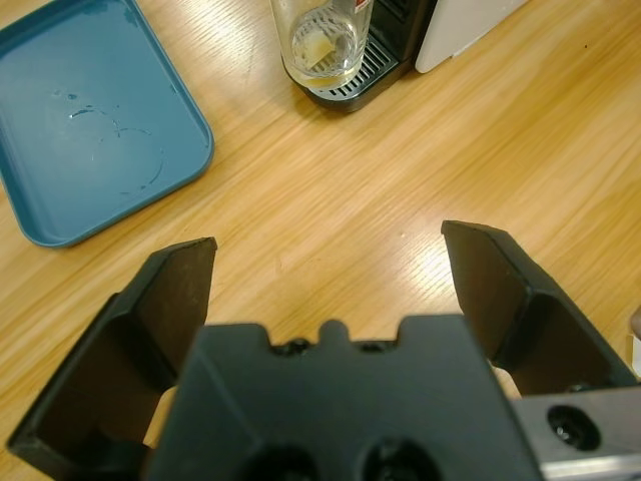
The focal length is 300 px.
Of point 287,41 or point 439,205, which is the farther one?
point 439,205

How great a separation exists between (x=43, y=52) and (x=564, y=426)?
443 mm

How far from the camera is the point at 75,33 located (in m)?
0.273

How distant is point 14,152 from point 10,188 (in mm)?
39

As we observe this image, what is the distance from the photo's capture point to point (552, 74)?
27.7 centimetres

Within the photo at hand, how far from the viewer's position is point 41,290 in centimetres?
23.4

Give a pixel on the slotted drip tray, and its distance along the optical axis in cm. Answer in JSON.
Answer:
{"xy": [353, 85], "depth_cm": 24.4}

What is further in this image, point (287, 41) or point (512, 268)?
point (287, 41)

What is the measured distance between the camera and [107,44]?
0.890 feet

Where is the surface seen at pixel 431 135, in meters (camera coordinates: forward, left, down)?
(0.264, -0.092, -0.110)

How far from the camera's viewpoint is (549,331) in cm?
7.3

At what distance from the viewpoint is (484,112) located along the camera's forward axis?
269 millimetres

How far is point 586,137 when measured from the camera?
266mm

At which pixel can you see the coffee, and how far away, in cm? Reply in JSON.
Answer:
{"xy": [323, 58], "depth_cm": 21.0}

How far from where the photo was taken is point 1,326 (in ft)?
0.748

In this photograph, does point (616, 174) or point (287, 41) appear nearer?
point (287, 41)

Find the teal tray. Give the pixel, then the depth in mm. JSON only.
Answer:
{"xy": [89, 120], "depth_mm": 258}

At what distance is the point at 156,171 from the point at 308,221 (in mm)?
136

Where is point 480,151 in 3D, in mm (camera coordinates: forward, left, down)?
(262, -135, -95)

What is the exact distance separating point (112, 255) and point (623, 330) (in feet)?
1.380
